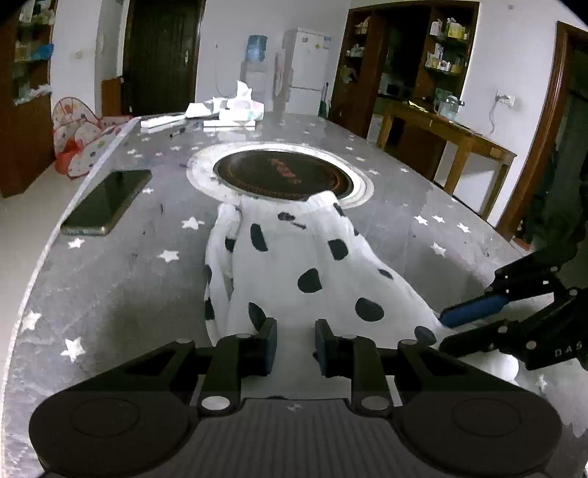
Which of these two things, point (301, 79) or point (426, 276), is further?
point (301, 79)

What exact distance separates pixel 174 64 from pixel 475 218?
3.992m

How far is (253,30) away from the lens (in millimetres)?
2686

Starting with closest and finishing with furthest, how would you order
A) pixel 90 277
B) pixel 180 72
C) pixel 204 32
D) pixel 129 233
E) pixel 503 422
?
pixel 503 422 → pixel 90 277 → pixel 129 233 → pixel 204 32 → pixel 180 72

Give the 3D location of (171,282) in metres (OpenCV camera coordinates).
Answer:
(-0.106, 0.020, 0.215)

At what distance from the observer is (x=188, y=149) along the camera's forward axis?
481mm

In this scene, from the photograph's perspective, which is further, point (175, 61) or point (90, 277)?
point (175, 61)

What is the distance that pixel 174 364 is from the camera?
0.077m

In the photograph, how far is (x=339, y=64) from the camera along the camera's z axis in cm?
331.1

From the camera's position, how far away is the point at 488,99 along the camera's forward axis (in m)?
1.526

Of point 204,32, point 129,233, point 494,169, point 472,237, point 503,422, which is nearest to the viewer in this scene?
point 503,422

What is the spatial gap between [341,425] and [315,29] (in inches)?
170.12

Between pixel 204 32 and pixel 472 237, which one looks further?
pixel 204 32

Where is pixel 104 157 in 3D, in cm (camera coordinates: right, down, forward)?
(-38.9, -20.6, 42.7)

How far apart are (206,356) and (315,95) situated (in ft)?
12.616

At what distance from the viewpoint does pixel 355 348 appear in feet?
0.314

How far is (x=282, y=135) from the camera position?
0.638 m

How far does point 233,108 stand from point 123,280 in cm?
59.3

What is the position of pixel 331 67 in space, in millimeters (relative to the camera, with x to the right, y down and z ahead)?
(510, -2807, 3268)

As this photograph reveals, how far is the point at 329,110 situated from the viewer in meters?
3.704

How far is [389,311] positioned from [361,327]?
27 millimetres

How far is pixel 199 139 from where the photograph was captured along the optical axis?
536 mm

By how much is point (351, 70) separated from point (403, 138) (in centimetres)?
161.7
